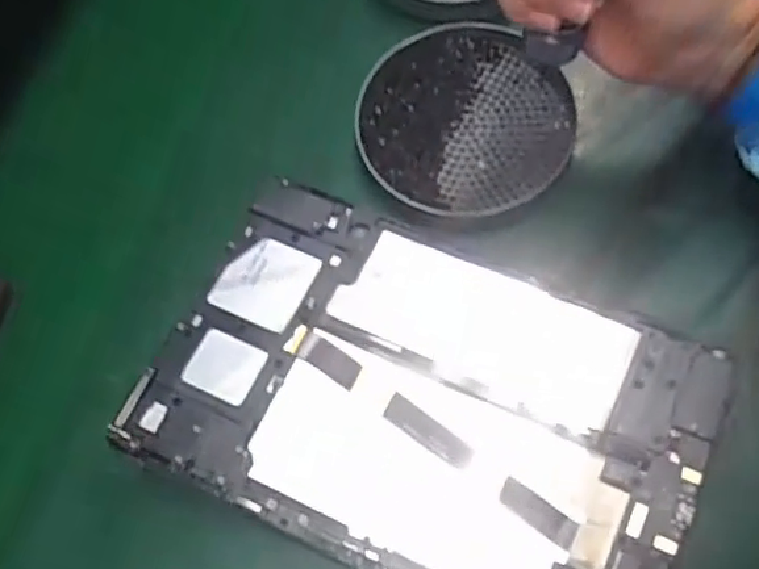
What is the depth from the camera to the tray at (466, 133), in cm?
42.3
